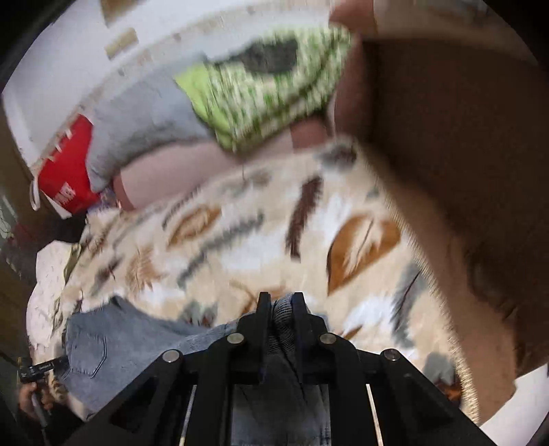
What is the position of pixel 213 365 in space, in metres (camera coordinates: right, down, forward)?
(-0.022, 0.043, 0.062)

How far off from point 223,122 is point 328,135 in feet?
1.037

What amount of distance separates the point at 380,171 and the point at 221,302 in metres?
0.456

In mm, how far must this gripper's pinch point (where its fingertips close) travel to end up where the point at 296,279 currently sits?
204

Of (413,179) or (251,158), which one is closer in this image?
(413,179)

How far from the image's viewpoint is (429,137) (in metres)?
0.320

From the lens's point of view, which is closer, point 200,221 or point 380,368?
point 380,368

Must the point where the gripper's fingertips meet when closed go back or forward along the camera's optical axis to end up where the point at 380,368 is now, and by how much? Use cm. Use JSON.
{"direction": "back", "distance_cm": 6.6}

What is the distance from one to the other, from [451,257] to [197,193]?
2.159ft

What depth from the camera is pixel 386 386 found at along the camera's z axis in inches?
2.07

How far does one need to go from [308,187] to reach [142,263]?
17.53 inches

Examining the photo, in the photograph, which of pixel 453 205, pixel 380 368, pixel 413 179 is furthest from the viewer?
pixel 413 179

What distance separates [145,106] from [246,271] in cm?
63.9

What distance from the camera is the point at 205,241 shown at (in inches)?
17.57

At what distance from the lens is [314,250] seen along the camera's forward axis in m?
0.361

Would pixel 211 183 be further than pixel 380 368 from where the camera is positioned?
Yes

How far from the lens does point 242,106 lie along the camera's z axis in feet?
1.492

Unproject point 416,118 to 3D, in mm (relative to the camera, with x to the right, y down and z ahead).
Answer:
(307, -272, 340)

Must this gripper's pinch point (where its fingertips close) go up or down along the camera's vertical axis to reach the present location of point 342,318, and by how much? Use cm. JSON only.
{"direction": "down", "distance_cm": 7.2}

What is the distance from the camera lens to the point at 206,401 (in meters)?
0.046

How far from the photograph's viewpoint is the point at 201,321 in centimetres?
31.3

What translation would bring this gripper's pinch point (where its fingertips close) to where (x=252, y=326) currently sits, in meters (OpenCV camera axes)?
(-0.013, 0.002, -0.040)

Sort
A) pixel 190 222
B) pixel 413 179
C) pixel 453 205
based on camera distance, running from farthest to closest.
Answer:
1. pixel 190 222
2. pixel 413 179
3. pixel 453 205

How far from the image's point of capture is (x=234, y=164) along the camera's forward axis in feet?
2.018

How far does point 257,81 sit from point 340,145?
0.983 ft

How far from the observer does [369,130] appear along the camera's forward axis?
55.5cm

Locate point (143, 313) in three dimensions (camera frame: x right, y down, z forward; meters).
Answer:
(-0.268, 0.144, 0.346)
